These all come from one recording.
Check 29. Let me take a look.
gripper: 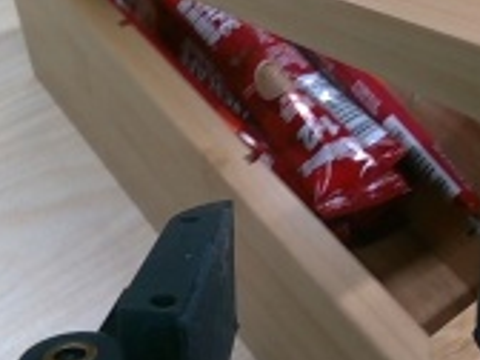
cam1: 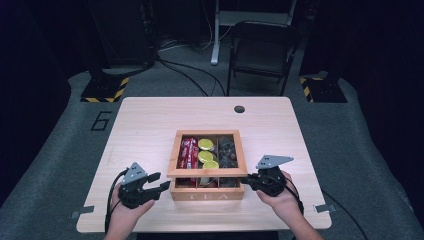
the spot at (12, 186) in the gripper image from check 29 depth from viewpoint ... 25.8 cm.
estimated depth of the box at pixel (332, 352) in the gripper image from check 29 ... 15.8 cm.
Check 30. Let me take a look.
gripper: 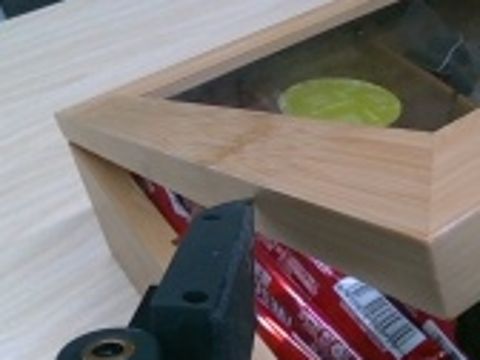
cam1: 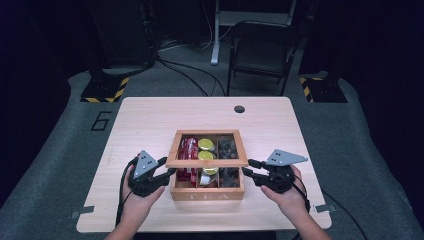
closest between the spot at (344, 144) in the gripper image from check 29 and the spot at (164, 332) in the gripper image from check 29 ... The spot at (164, 332) in the gripper image from check 29.
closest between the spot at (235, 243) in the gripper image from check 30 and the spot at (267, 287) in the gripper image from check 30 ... The spot at (235, 243) in the gripper image from check 30.
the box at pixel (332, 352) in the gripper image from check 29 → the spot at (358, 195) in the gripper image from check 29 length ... 4.2 cm.
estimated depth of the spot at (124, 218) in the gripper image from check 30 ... 23.6 cm.
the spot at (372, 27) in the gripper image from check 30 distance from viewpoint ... 32.3 cm.
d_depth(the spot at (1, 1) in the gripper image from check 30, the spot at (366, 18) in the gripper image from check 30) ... 160.3 cm.
